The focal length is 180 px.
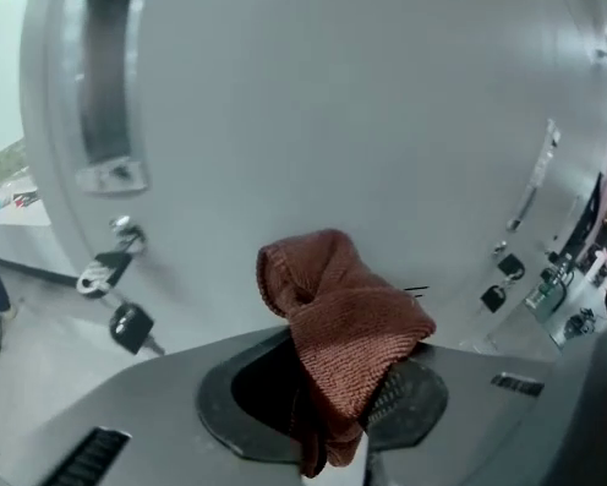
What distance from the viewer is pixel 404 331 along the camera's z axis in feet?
0.233

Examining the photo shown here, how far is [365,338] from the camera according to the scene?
0.073m

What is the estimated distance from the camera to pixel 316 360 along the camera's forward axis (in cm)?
7.8

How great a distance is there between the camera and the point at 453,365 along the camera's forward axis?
2.00 inches
